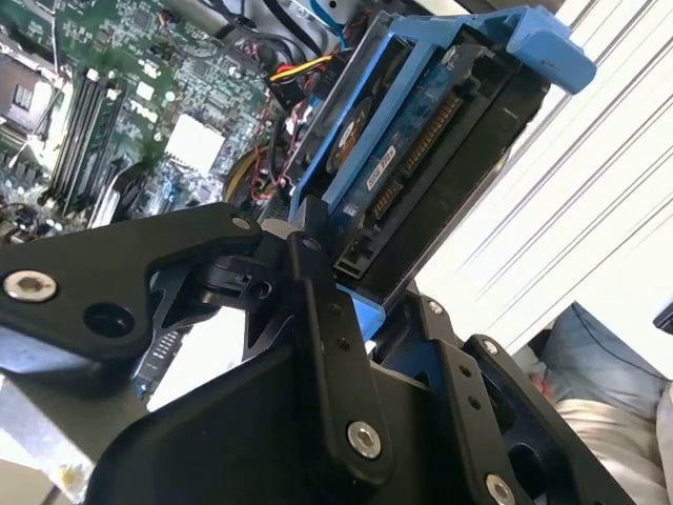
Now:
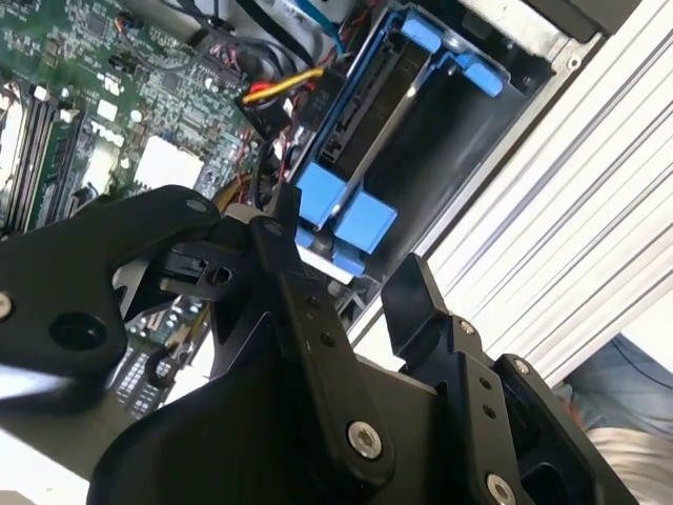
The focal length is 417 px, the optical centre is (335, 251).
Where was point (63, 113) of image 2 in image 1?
[110, 92]
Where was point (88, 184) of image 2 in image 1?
[125, 154]
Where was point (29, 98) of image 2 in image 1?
[81, 78]
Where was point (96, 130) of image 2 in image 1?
[134, 108]
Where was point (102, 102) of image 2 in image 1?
[141, 84]
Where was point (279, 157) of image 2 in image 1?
[290, 132]
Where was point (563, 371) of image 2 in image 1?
[529, 334]
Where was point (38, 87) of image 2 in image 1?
[90, 70]
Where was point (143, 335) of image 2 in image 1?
hidden
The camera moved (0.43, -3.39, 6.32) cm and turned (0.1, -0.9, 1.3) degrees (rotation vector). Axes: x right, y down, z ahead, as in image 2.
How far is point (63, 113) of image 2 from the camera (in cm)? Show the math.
Same point in image 1: (110, 92)
Lens distortion: small
Corrected for the turn = (110, 92) rotated by (-0.1, 0.9, -1.3) degrees = (115, 99)
Parallax in x = 115 - 63 = 52 px
Pixels from centre = 115 - 335 = -220 px
Depth = (focal length * move right - pixels from centre * move ahead) / parallax = (417 * 0.43 - (-220) * 6.32) / 52 = (179.31 - (-1390.4)) / 52 = 1569.71 / 52 = 30.2 cm
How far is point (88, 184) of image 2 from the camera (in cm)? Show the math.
Same point in image 1: (125, 154)
Lens distortion: small
Corrected for the turn = (125, 154) rotated by (-0.1, 0.9, -1.3) degrees = (131, 160)
Parallax in x = 131 - 88 = 43 px
Pixels from centre = 131 - 335 = -204 px
Depth = (focal length * move right - pixels from centre * move ahead) / parallax = (417 * 0.43 - (-204) * 6.32) / 43 = (179.31 - (-1289.28)) / 43 = 1468.59 / 43 = 34.2 cm
